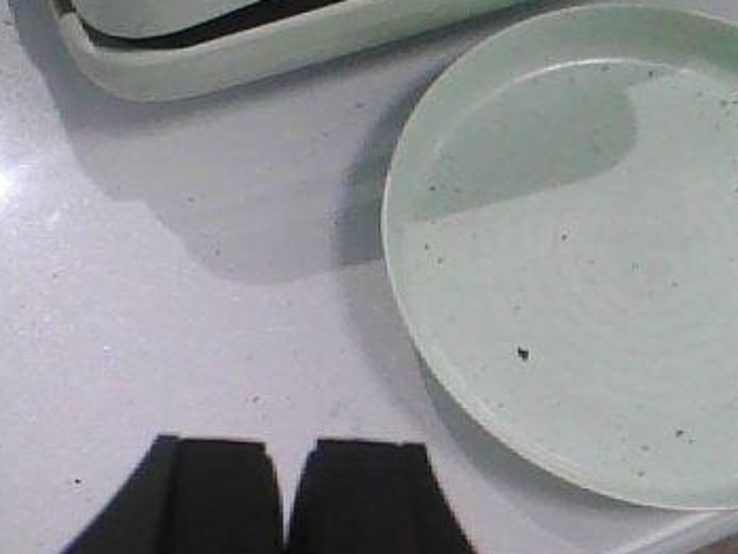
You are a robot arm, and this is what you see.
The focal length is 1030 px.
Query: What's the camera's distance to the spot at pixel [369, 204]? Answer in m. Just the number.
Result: 0.376
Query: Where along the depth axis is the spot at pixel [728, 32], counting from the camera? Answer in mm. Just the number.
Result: 392
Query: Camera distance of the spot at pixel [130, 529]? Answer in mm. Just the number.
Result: 91
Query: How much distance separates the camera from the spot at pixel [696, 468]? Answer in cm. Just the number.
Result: 34.4
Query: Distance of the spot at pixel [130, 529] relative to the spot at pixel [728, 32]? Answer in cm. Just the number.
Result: 35.5
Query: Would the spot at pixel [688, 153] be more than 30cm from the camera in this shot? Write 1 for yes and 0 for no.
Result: 1
